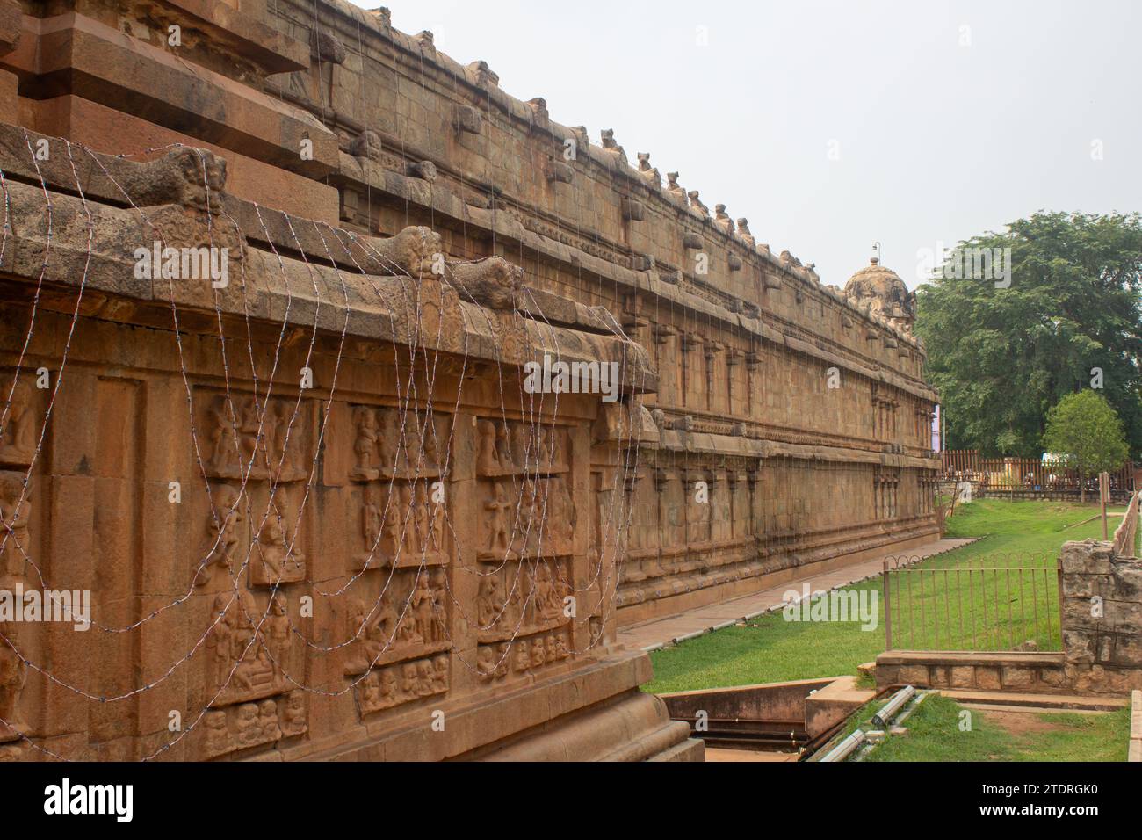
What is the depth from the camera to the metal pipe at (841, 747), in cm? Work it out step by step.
Opposite edges: (826, 761), (863, 730)
Actual size across the line of sight ≈ 36.0 cm
Size in the image = √((863 − 826)² + (761 − 730)²) = 48 px
Focal length ≈ 1070 px
Distance = focal length × actual size / size in the image = 1070 × 36.0 / 48 = 802.5 cm
